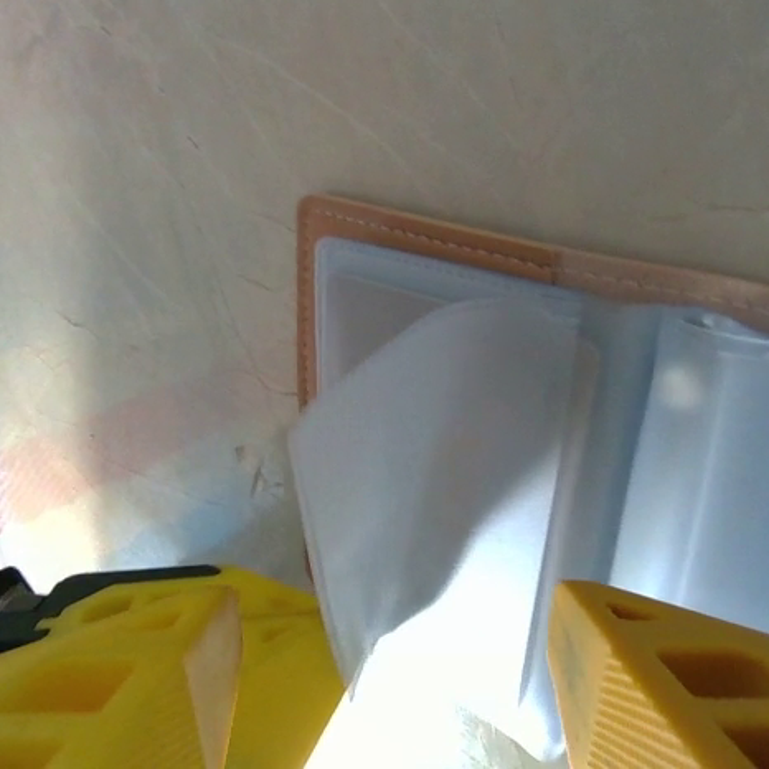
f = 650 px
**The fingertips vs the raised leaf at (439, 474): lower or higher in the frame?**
lower

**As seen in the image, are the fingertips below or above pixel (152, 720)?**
above

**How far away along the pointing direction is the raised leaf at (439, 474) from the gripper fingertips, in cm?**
roughly 4.0 cm

